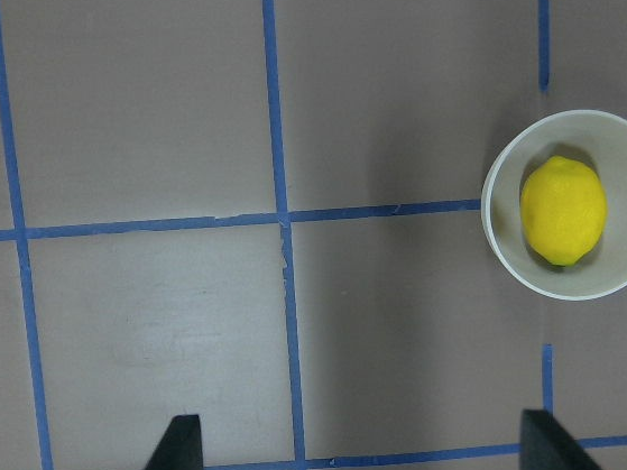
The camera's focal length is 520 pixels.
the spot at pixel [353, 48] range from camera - 46 cm
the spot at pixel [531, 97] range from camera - 47 cm
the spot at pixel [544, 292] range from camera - 42 cm
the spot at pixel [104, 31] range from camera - 46 cm
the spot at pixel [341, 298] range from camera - 49 cm
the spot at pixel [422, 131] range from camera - 47 cm
